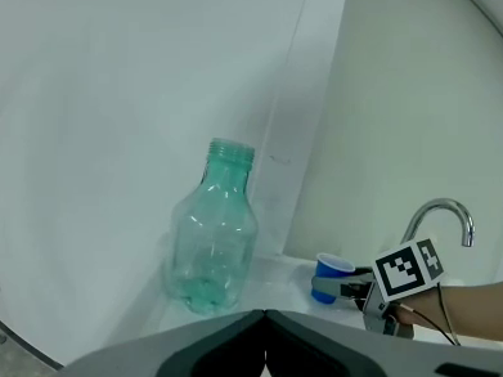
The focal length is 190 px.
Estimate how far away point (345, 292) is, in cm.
27.6
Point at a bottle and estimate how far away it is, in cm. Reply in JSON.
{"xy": [212, 223], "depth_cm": 24.7}
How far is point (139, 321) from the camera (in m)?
0.199
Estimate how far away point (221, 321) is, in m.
0.092
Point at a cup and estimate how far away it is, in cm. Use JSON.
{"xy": [329, 266], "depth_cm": 33.2}
